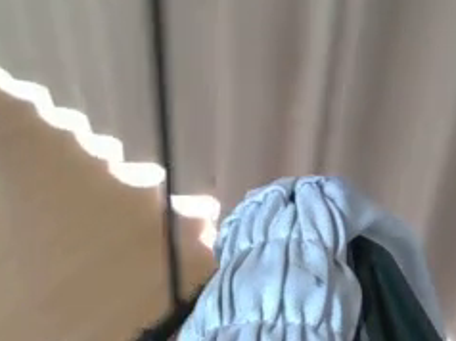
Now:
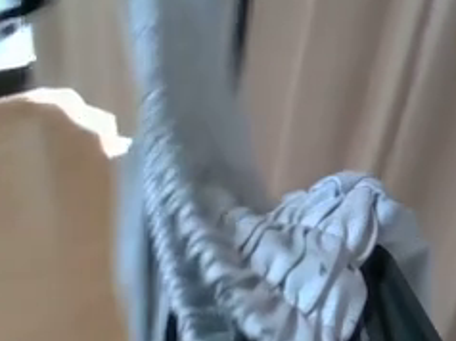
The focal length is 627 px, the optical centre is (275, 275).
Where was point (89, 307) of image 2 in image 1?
[54, 290]
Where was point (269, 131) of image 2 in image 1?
[208, 83]
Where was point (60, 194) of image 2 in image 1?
[5, 176]
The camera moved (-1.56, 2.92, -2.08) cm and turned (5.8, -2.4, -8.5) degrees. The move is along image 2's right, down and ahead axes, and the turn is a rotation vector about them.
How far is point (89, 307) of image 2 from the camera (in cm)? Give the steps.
Match in image 1: (54, 290)
Lens distortion: small
With the camera's turn undone = (54, 290) rotated by (-5.8, 2.4, 8.5) degrees = (78, 322)
Disparity in y = 322 - 307 = 15 px
Pixels from centre = 322 - 275 = 47 px
Depth = (focal length · move down - pixels from centre · move ahead) / disparity = (627 · 2.92 - 47 · (-2.08)) / 15 = (1830.84 - (-97.76)) / 15 = 1928.6 / 15 = 128.6 cm
